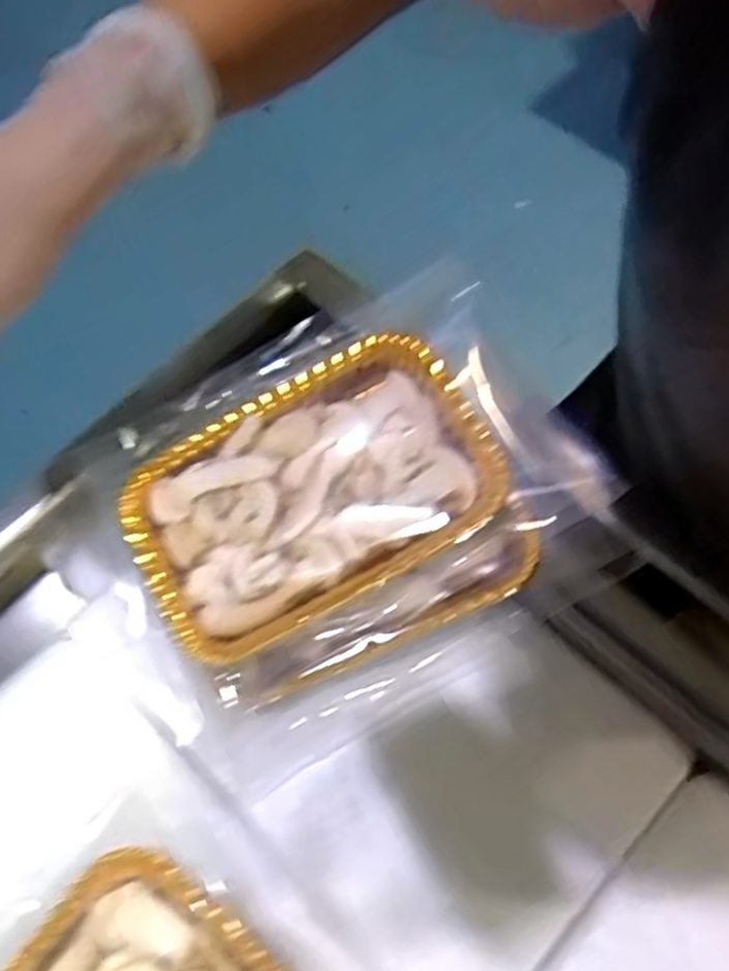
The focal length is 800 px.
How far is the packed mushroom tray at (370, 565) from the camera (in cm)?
42.5
